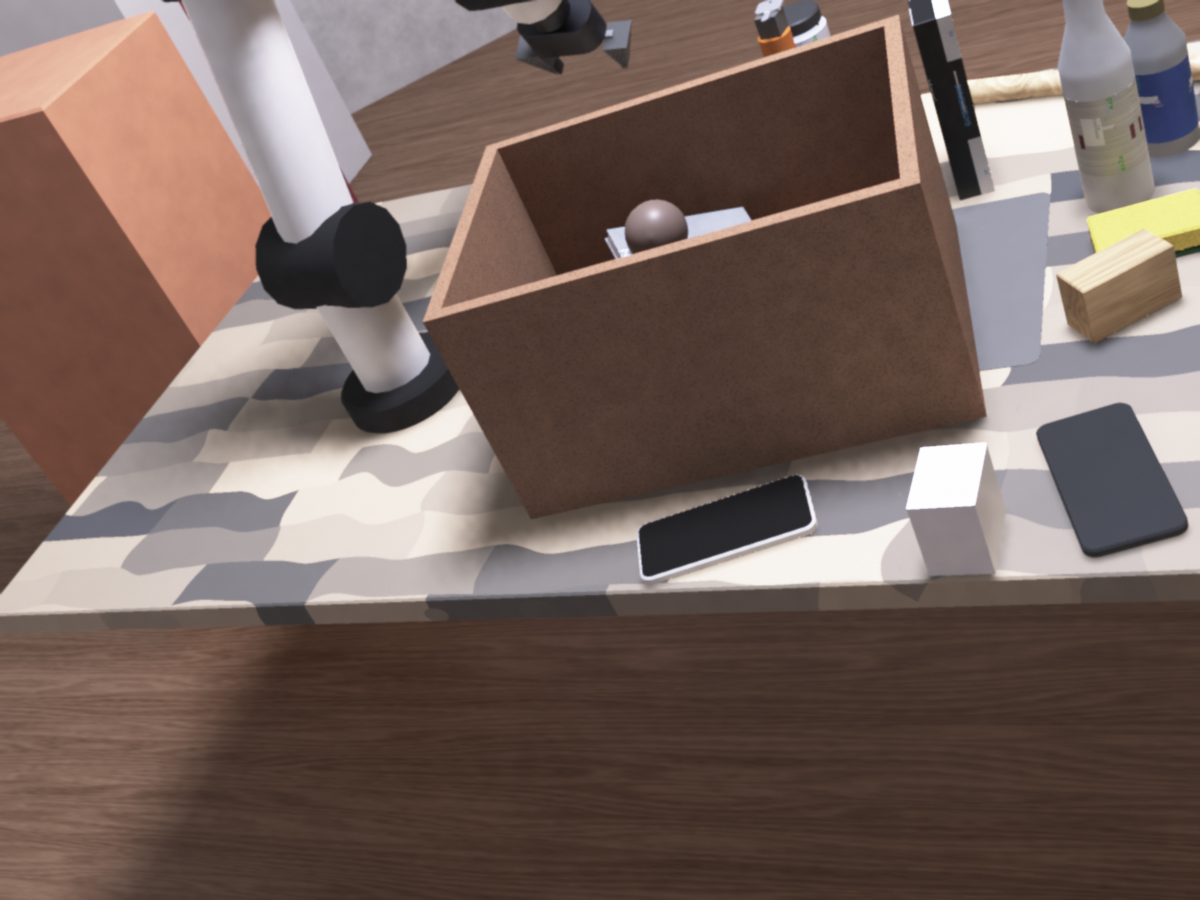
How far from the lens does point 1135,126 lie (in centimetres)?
124.2

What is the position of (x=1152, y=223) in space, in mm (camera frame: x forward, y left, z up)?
(1212, -467, 192)

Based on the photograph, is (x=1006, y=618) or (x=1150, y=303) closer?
(x=1150, y=303)

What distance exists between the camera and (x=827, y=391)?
3.753 feet

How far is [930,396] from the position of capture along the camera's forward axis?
1.136 meters

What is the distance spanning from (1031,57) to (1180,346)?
198.2cm

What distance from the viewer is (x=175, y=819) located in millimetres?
2118

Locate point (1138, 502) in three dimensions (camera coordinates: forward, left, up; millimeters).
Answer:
(1000, -376, -37)

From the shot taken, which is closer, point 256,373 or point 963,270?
point 963,270

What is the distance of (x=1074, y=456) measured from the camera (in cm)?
105.9

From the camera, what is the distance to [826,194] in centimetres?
135.2

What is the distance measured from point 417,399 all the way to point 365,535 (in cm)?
17.1

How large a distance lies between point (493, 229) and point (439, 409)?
0.240m

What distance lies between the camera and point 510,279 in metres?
1.315

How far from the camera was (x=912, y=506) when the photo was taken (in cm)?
99.5

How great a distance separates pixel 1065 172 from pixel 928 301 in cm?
38.3

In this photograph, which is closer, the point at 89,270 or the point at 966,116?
the point at 966,116
